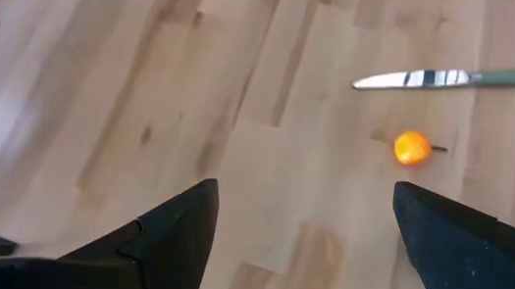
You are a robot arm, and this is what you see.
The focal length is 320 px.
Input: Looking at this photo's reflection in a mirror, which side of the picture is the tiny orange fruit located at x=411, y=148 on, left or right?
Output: Left
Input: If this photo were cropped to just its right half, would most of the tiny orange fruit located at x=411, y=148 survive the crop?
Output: Yes
